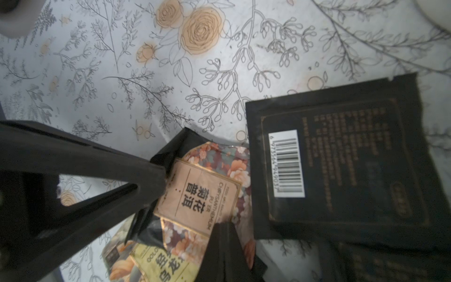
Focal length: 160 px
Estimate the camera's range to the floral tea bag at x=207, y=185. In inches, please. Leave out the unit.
4.0
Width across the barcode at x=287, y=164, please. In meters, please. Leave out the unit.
0.016
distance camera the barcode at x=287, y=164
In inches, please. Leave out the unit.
3.7
